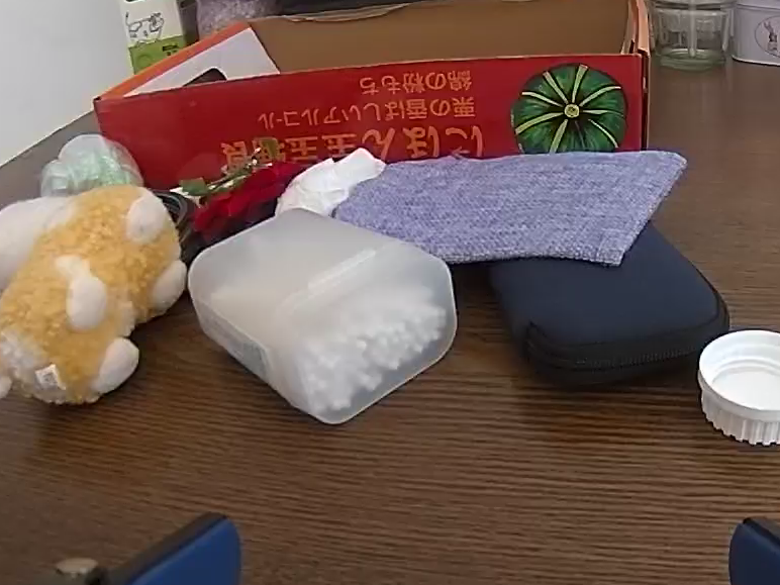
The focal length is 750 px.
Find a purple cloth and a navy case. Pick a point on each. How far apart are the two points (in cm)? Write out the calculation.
Purple cloth: at (539, 204), depth ~ 29.5 cm
Navy case: at (584, 322), depth ~ 23.7 cm
Difference across the image ~ 5.0 cm
Depth difference = 29.5 - 23.7 = 5.8 cm
Total distance = sqrt(difference across the image**2 + depth difference**2) = sqrt(5.0**2 + 5.8**2) = 7.7 cm
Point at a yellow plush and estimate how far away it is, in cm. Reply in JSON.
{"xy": [101, 268], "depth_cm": 26.3}
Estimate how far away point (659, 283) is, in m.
0.25
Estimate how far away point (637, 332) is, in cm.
23.4
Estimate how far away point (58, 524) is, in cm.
21.3
